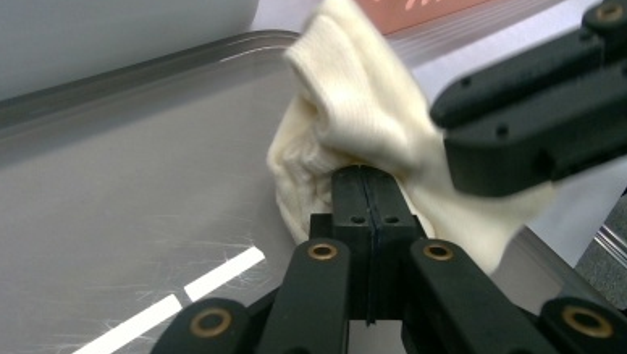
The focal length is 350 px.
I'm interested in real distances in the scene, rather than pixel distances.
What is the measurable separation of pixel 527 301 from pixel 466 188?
3.06 inches

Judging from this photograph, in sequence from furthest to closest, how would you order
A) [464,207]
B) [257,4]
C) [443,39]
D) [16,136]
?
[443,39], [257,4], [16,136], [464,207]

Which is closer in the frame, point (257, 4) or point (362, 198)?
point (362, 198)

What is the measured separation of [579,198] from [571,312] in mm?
154

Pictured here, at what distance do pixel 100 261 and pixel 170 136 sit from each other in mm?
51

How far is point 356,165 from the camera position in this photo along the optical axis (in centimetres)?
9.5

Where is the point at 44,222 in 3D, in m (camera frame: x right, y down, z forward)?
(-0.082, 0.014, 0.108)

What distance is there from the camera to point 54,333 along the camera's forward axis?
94 mm

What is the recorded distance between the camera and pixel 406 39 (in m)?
0.21

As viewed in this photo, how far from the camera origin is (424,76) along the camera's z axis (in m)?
0.20

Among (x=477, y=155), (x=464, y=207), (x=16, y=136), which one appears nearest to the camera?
(x=477, y=155)

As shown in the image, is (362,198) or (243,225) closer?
(362,198)

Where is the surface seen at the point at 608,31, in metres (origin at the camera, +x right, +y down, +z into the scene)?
(0.073, -0.036, 0.083)

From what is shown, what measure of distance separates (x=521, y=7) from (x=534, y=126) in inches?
10.79

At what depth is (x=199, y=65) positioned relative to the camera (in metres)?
0.16

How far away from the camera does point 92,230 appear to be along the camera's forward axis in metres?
0.11

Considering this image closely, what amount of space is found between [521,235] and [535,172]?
8.0cm

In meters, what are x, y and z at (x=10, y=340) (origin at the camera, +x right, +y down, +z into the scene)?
(-0.077, 0.041, 0.091)

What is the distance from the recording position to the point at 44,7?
107 millimetres

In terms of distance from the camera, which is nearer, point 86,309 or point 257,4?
point 86,309

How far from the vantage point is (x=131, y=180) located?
12.2 cm

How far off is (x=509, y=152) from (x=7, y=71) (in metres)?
0.15

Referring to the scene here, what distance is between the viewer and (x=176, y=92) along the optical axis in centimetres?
14.8
